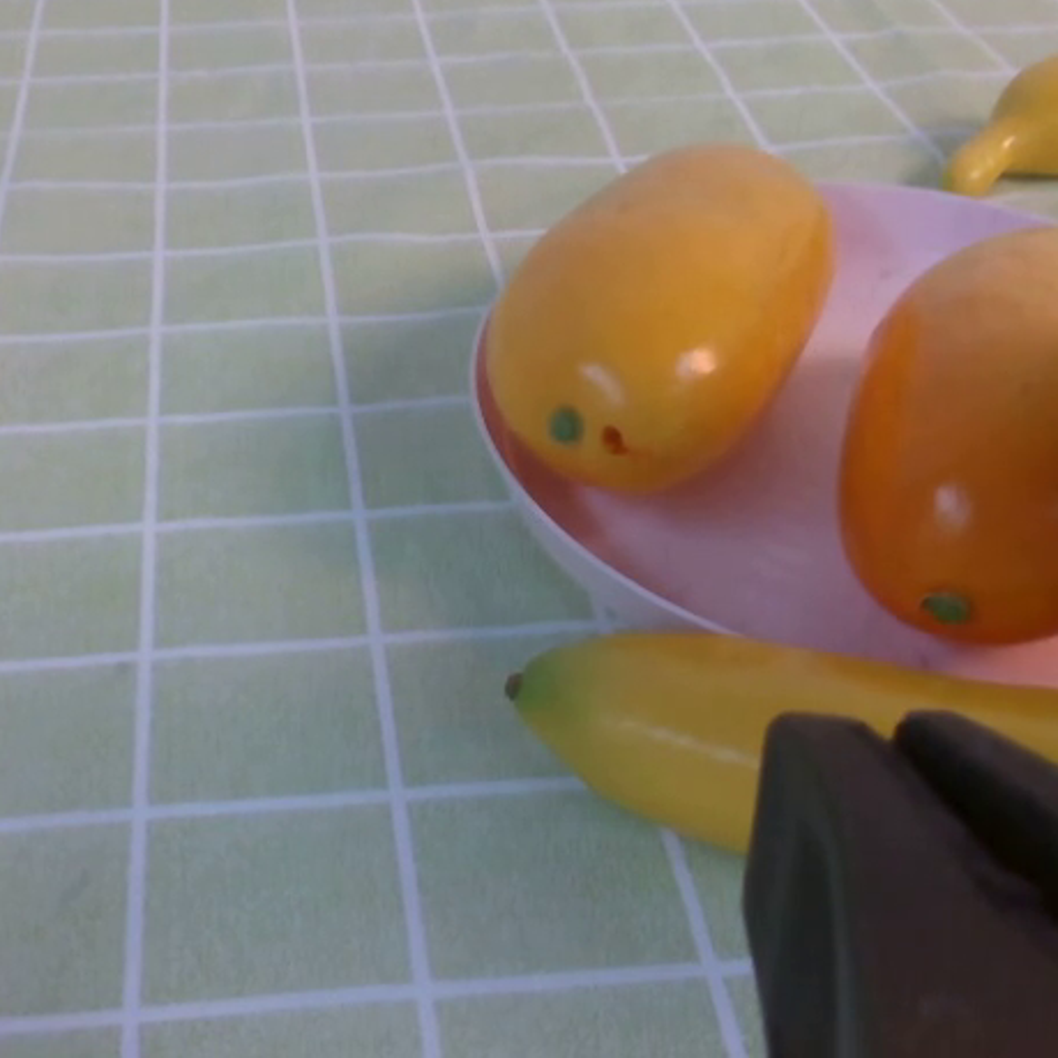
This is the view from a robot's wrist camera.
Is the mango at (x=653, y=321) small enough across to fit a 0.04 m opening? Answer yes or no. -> no
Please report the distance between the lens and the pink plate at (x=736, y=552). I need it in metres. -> 0.299 m
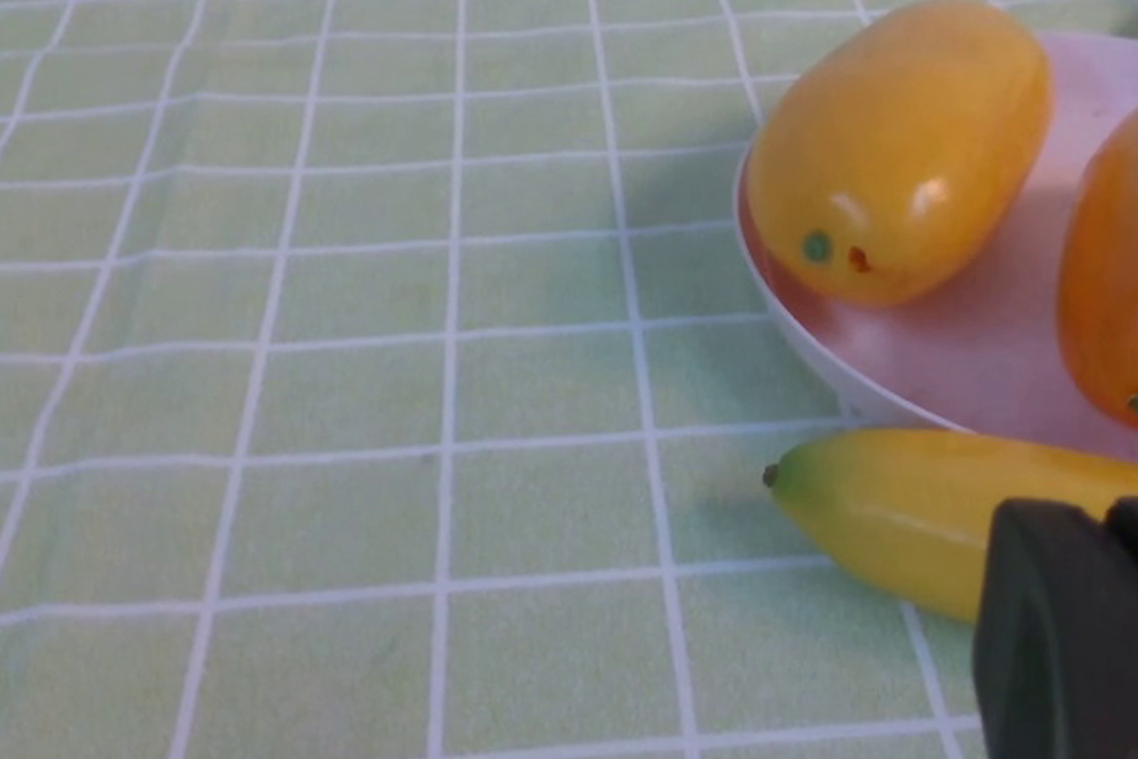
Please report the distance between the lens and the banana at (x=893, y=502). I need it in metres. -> 0.233 m
